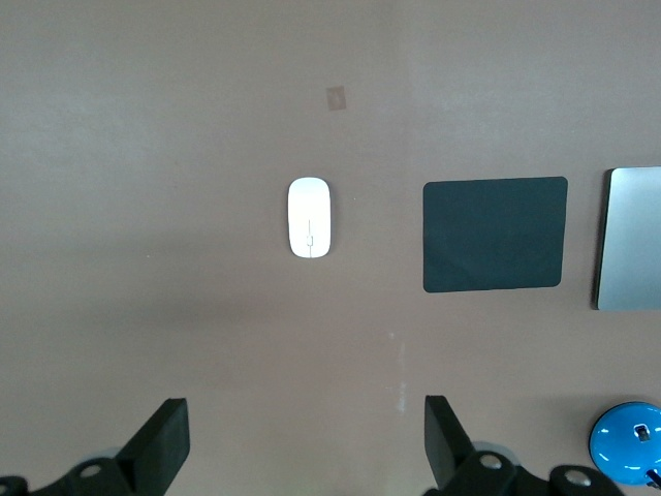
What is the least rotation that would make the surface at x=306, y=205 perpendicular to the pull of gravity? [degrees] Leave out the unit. 1
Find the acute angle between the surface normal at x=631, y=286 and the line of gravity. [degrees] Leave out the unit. 1
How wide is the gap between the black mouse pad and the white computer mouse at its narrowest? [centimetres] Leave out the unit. 13.2
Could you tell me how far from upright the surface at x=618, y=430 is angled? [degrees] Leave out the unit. 80
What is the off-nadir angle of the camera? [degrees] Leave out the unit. 12
